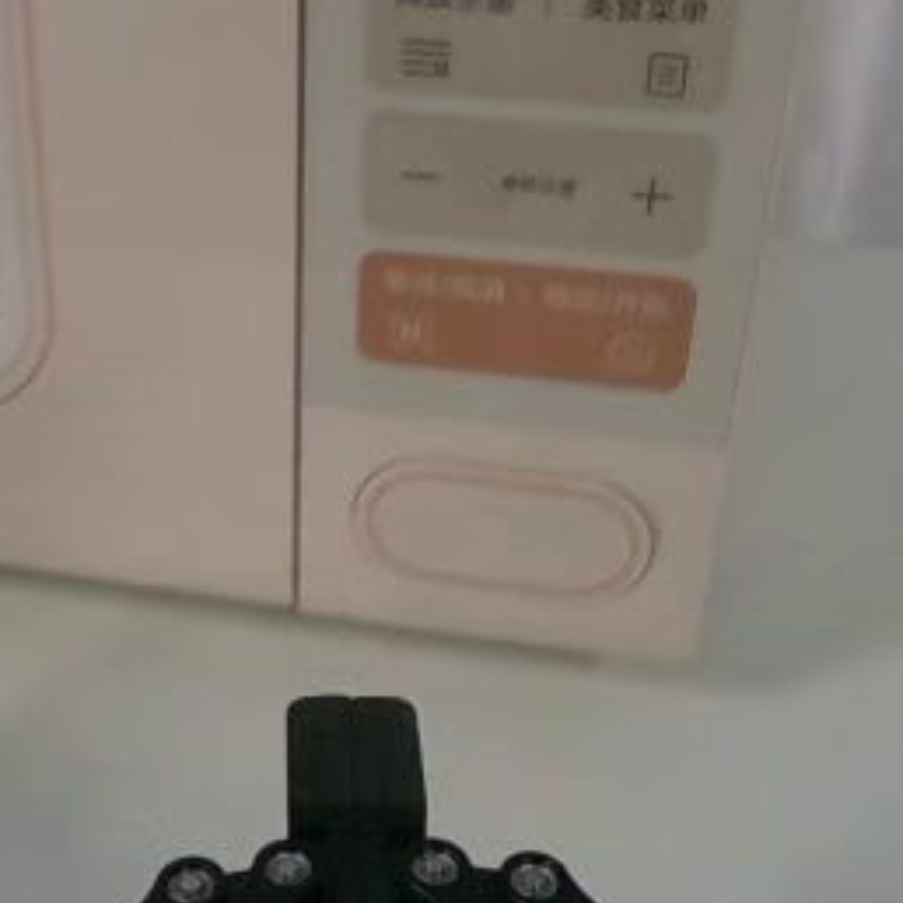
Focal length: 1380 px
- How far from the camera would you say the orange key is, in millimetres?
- around 244 mm
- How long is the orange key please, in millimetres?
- around 58 mm
